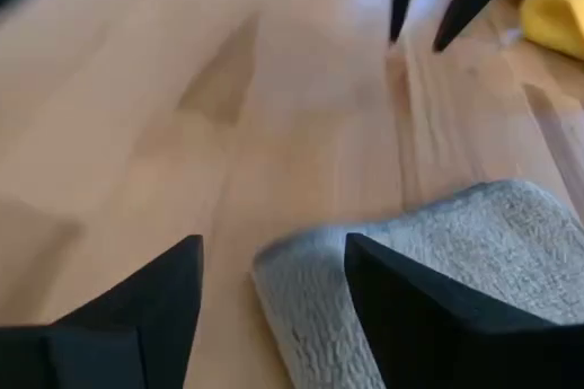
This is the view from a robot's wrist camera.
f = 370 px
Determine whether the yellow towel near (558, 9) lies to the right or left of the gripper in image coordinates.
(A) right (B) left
A
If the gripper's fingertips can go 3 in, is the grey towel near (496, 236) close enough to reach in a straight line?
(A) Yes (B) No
B
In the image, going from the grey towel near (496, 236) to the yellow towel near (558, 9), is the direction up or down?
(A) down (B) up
B
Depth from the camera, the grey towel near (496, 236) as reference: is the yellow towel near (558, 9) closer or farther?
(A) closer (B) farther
B
